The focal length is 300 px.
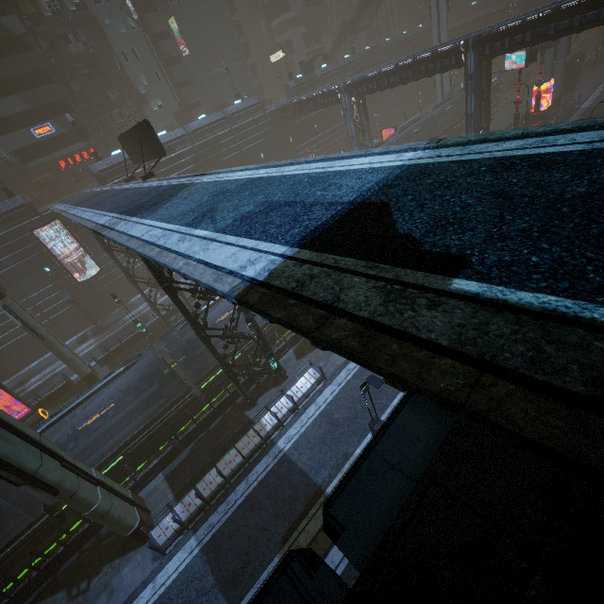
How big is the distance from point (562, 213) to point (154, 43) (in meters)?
59.5

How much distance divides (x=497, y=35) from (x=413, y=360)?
1266 inches

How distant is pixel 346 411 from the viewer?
15.6 meters

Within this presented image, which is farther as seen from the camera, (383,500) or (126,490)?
(126,490)

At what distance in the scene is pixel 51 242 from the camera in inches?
1208

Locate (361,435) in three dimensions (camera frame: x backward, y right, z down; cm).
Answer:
(-1436, 285, 635)

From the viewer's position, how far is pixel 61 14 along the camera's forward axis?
35.9 m

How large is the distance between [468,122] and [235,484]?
33.8 metres

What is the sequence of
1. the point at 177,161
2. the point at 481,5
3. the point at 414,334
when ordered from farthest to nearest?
the point at 481,5 → the point at 177,161 → the point at 414,334

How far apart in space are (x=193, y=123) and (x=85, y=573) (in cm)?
4204

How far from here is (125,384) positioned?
17.8 meters

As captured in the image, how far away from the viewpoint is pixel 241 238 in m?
5.09

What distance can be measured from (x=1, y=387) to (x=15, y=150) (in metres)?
28.9

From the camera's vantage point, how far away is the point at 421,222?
3508mm

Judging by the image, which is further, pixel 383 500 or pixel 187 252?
pixel 187 252

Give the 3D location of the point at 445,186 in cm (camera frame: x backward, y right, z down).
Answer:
(-404, 192, -155)

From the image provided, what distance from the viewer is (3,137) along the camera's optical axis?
3319cm

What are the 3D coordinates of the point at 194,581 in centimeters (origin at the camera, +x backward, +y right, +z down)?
(-1199, -425, 1111)

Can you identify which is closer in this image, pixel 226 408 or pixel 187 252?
pixel 187 252

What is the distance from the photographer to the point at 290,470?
14.2 metres

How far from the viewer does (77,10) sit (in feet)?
120

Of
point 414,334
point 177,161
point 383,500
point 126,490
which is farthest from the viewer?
point 177,161

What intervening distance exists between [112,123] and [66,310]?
26.9 m
